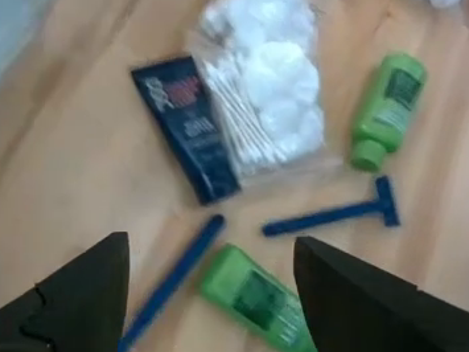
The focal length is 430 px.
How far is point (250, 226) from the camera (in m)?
0.293
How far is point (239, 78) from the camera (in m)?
0.285
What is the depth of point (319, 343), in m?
0.093
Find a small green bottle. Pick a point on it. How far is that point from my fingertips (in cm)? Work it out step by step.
Where the fingertips would meet: at (213, 252), depth ≈ 11.0 cm
Small green bottle: at (386, 113), depth ≈ 31.6 cm
Ahead = object depth - fingertip depth = 31.6 - 11.0 = 20.6 cm
Right of the fingertips ≈ 14.7 cm
Down from the fingertips ≈ -6.7 cm
Distance = √(ahead² + right² + down²) = √(20.6² + 14.7² + (-6.7)²) = 26.2 cm
